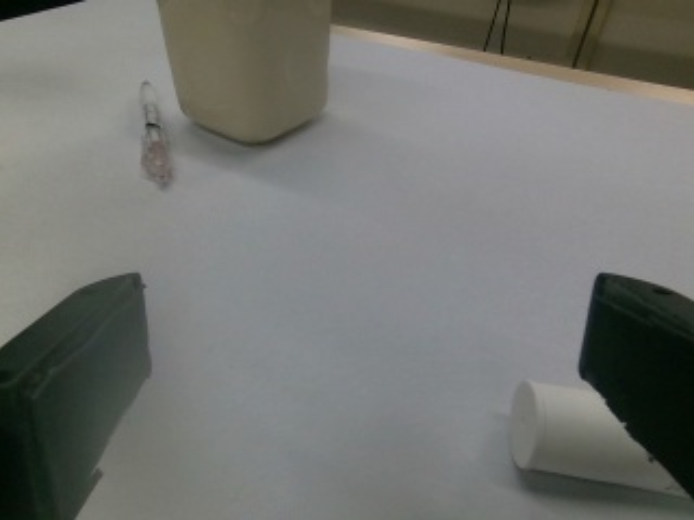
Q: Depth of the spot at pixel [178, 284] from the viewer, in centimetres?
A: 19.6 cm
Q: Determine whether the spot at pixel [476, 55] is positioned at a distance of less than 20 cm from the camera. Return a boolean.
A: False
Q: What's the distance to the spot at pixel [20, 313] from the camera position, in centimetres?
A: 18.1 cm
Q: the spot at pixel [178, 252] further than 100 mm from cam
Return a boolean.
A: True
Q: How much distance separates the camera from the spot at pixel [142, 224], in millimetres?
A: 227 mm
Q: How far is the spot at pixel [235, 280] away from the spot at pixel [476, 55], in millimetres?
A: 414 mm
